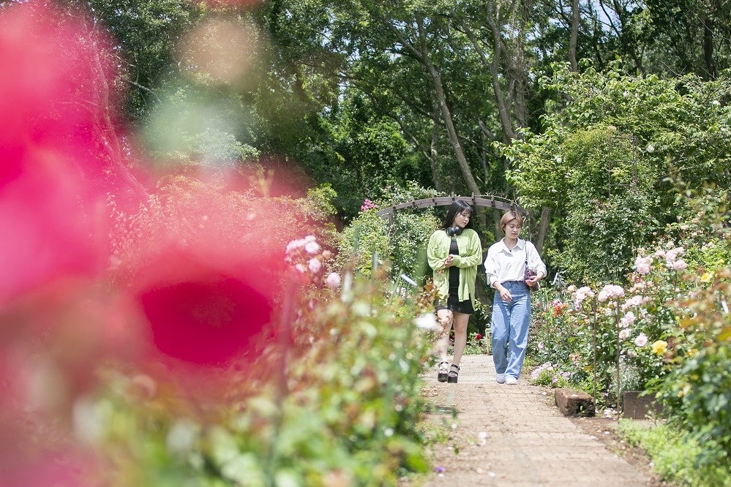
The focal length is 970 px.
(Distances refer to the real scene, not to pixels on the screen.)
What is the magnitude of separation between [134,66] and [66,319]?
18.1m

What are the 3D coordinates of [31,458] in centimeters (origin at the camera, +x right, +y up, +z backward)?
(-64, -41, -188)

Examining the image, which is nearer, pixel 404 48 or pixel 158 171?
pixel 158 171

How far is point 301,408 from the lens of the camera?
227 cm

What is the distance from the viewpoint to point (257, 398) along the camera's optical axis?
7.29 feet

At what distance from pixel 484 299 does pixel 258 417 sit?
2163 cm

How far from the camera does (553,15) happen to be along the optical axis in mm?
24153

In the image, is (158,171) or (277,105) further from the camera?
(277,105)

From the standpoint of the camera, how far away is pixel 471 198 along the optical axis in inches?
603

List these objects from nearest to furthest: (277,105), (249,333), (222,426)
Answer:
(222,426) < (249,333) < (277,105)

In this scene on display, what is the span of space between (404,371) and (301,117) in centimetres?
1922

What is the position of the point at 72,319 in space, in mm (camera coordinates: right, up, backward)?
(-665, -172, -2215)

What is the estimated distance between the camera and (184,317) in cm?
278

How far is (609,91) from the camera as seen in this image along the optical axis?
47.3 ft

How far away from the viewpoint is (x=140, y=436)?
1.83 meters

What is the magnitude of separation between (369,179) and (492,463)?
23.0 m

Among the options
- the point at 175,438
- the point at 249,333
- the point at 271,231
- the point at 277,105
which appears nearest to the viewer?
the point at 175,438

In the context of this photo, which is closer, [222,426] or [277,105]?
[222,426]

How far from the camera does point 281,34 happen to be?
20.0 m

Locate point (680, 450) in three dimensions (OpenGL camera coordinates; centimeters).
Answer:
(125, -82, -378)

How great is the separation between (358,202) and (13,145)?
69.8 feet

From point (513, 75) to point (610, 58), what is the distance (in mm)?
2934

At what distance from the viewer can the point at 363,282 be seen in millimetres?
3456
